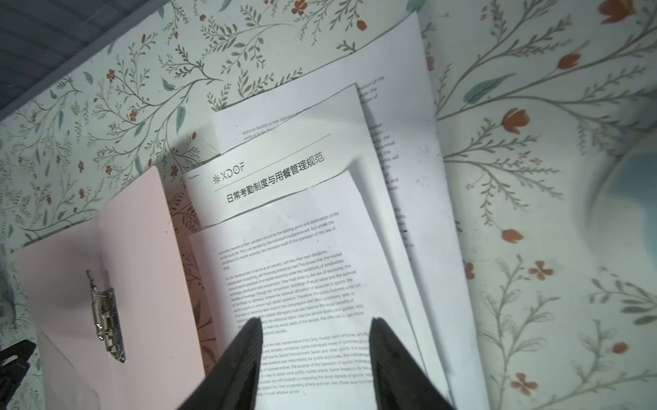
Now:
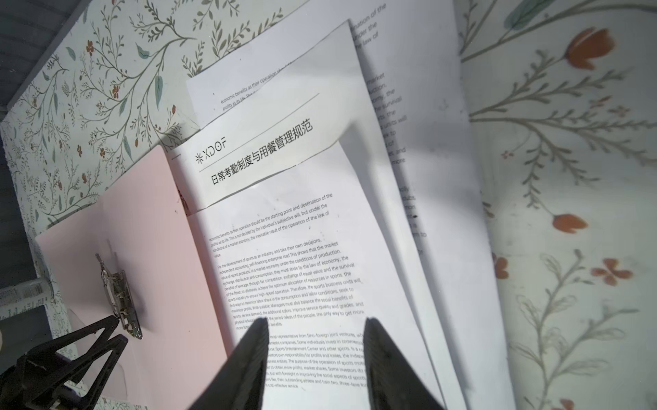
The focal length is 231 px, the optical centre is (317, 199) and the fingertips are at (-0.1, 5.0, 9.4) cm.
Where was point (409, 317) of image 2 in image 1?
[402, 313]
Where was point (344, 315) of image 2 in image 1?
[345, 317]
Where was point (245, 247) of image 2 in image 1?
[255, 259]
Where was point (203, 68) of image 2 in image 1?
[228, 104]
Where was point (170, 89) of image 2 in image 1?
[192, 118]
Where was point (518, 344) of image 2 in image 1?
[484, 330]
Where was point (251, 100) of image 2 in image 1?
[271, 134]
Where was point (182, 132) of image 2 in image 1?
[200, 155]
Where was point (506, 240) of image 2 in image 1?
[472, 249]
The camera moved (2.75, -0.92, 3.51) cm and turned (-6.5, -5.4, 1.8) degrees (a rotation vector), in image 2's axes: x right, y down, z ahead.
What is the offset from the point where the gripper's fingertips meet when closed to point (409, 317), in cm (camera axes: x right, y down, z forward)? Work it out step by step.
In image 1: (402, 313)
Lens distortion: small
With the camera's turn undone = (402, 313) rotated by (6.5, 5.4, -1.8) degrees = (426, 283)
Shift in y = 283 − 317 = -34 px
Pixels from centre = 283 − 199 = 84 px
Depth = (focal length × move down − pixels from centre × move ahead) / shift = (231 × (-0.92) − 84 × 3.51) / (-34) = (-212.52 − 294.84) / (-34) = -507.36 / (-34) = 14.9 cm
Right of the camera ≈ 6.0 cm
Down from the camera ≈ 7.1 cm
From the fingertips = (right, down, depth) − fingertips = (6.0, 7.1, 14.9) − (-0.1, 5.0, 9.4) = (6.1, 2.1, 5.5) cm
Between the fingers? no
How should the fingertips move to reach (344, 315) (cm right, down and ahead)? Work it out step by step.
In image 1: (345, 317)
Lens distortion: small
With the camera's turn undone = (345, 317) rotated by (6.5, 5.4, -1.8) degrees = (369, 286)
Shift in y = 286 − 315 = -29 px
Pixels from centre = 286 − 199 = 87 px
Depth = (focal length × move down − pixels from centre × move ahead) / shift = (231 × (-0.92) − 87 × 3.51) / (-29) = (-212.52 − 305.37) / (-29) = -517.89 / (-29) = 17.9 cm
Right of the camera ≈ 2.1 cm
Down from the camera ≈ 8.5 cm
From the fingertips = (right, down, depth) − fingertips = (2.1, 8.5, 17.9) − (-0.1, 5.0, 9.4) = (2.2, 3.5, 8.5) cm
Between the fingers? no
